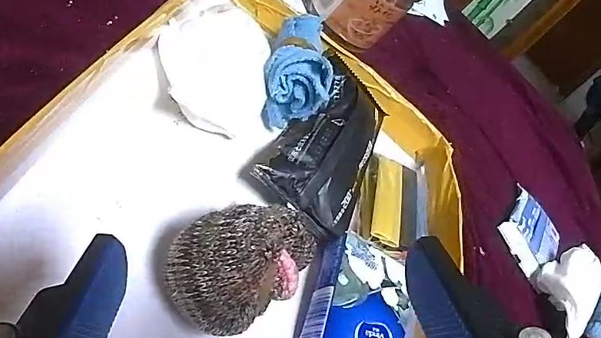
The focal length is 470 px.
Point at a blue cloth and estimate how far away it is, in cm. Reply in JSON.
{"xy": [297, 73], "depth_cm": 29.6}
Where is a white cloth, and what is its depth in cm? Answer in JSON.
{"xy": [570, 281], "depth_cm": 36.3}
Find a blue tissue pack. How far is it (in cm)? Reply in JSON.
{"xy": [352, 326], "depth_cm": 21.3}
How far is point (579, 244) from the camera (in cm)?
54.3
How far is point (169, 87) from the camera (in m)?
0.260
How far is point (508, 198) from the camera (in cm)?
48.1
